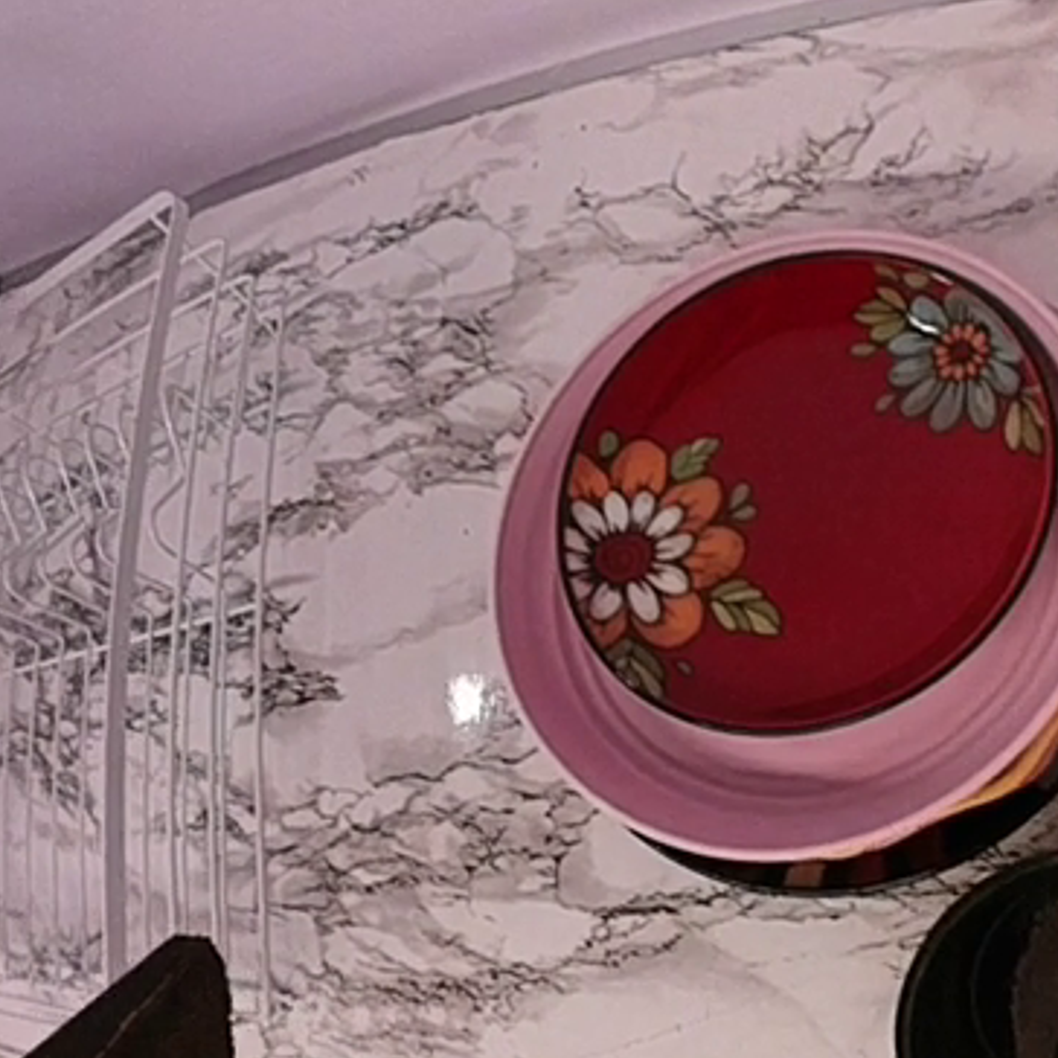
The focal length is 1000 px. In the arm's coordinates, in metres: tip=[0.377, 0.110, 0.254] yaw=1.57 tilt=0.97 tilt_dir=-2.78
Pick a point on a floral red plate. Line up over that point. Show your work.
Floral red plate: at (815, 460)
Where the gripper would land: (918, 929)
Offset right in the image ≈ -0.023 m
Offset up in the image ≈ 0.140 m
Image right, in the arm's axes = (cos(yaw), sin(yaw)) = (cos(1.57), sin(1.57)) = (0.001, 1.000)
Image up, in the arm's axes = (-sin(yaw), cos(yaw)) = (-1.000, 0.001)
Move = offset right * image right + offset up * image up = -0.023 * (0.001, 1.000) + 0.140 * (-1.000, 0.001) = (-0.140, -0.023) m
Goal = tip + move = (0.377, 0.110) + (-0.140, -0.023) = (0.237, 0.087) m
Length of the move = sqrt((-0.140)^2 + (-0.023)^2) = 0.142 m
Lined up before moving (within 0.02 m)? 0.142 >= 0.02, so no
